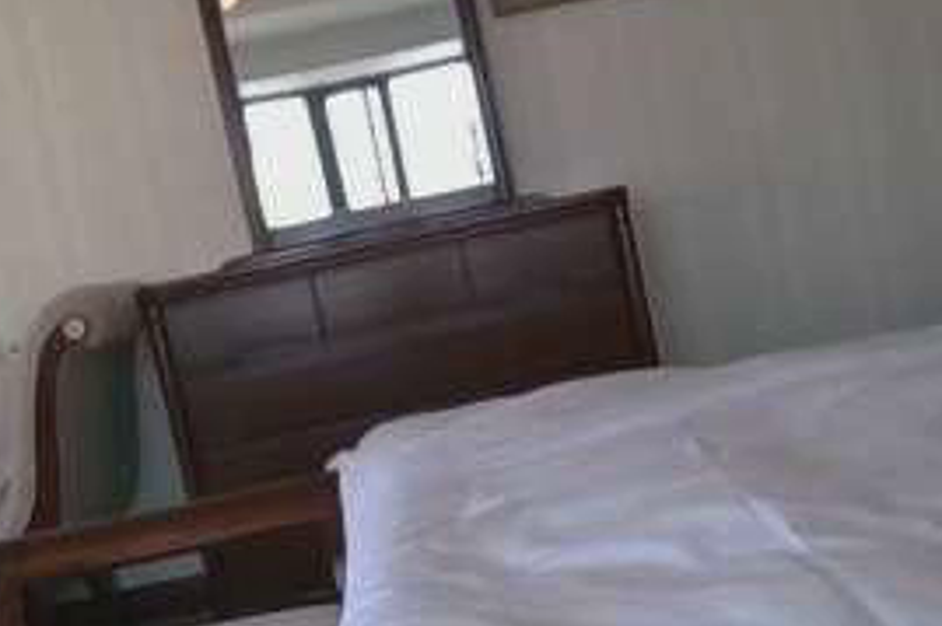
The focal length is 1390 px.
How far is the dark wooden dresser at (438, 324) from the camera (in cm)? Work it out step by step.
True span: about 112.8 cm
Endpoints: (165, 393), (637, 275)
Span in the image = sqrt((637 - 165)^2 + (393 - 275)^2) = 487 px
Distance from the camera = focal length * true span / span in the image = 1390 * 112.8 / 487 = 322.0 cm
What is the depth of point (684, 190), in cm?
371.4
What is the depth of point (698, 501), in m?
0.994
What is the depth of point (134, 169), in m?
3.620
